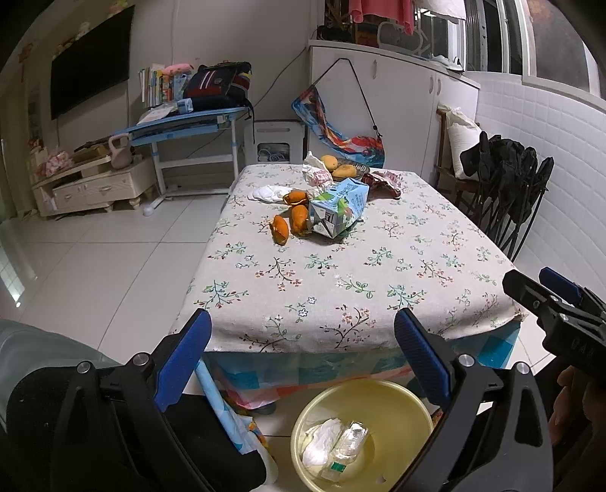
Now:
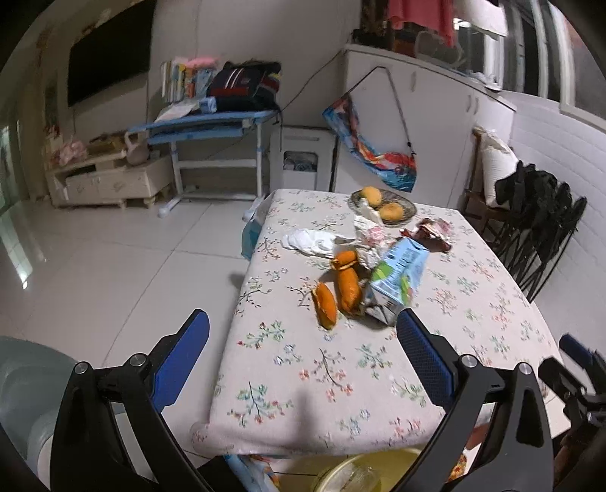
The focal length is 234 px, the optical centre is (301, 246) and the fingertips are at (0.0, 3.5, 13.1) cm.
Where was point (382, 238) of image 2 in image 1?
[327, 179]
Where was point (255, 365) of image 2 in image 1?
[220, 269]
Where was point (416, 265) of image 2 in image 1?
[356, 195]
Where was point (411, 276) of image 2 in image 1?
[351, 201]
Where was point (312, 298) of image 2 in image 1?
[270, 227]
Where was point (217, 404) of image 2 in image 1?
[187, 298]
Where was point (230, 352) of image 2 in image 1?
[202, 264]
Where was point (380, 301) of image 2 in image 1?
[320, 215]
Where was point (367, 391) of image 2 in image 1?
[314, 284]
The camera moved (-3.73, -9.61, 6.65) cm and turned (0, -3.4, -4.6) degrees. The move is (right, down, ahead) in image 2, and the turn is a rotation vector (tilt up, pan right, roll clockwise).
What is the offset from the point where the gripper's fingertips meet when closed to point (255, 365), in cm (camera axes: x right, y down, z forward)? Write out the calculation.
In image 1: (220, 269)
Lens distortion: too large to triangulate
Depth by eye: about 20.5 cm
Right of the camera: about -4.5 cm
Down from the camera: about 11.6 cm
Offset = (right, down, depth) - fingertips = (-4.5, 11.6, 20.5) - (0.0, 3.5, 13.1) = (-4.5, 8.1, 7.4) cm
Would the fingertips close on that exact spot? no
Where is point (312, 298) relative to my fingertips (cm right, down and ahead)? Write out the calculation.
In image 1: (270, 227)
Lens distortion: small
Without the rotation = (270, 227) rotated by (0, 3.4, 4.6) degrees = (286, 225)
Parallax in y = 225 - 298 = -73 px
Pixels from centre = 225 - 246 = -21 px
Depth = (focal length * move down - pixels from centre * move ahead) / parallax = (234 * (-9.61) - (-21) * 6.65) / (-73) = (-2248.74 - (-139.65)) / (-73) = -2109.09 / (-73) = 28.9 cm
Right of the camera: about 1.4 cm
Down from the camera: about 6.6 cm
Offset = (right, down, depth) - fingertips = (1.4, 6.6, 28.9) - (0.0, 3.5, 13.1) = (1.4, 3.1, 15.8) cm
Would the fingertips close on that exact spot? no
